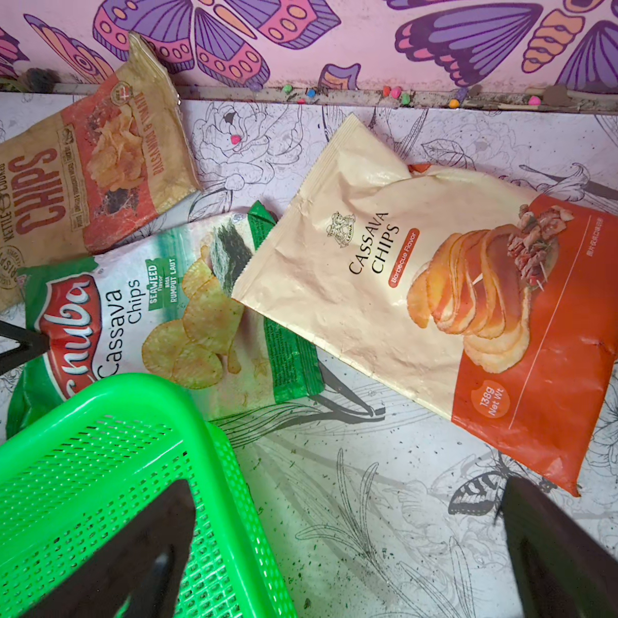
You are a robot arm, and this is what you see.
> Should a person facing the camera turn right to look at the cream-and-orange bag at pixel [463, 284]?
No.
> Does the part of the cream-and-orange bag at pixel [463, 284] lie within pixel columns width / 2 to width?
Yes.
